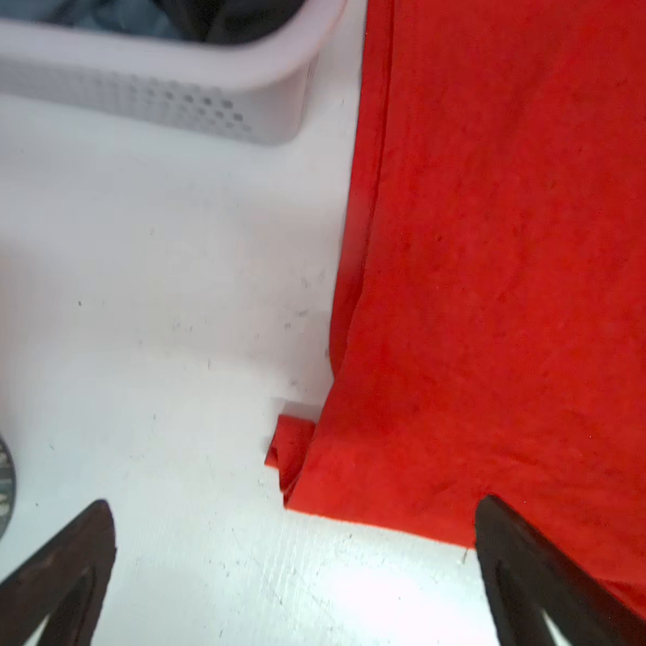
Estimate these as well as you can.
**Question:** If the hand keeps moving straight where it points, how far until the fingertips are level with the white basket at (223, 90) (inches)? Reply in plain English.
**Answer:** The forward offset of the white basket from the gripper's fingertips along the gripper's pointing direction is 3.4 inches.

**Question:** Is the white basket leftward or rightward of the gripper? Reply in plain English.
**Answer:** With the gripper as reference, the white basket sits to the left.

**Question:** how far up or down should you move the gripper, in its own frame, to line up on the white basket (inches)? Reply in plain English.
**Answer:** Aligning the fingers with the white basket, as seen in the wrist camera, takes a vertical move of 3.8 inches up.

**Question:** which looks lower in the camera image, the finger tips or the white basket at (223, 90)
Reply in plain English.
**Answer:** The finger tips are lower in the camera image.

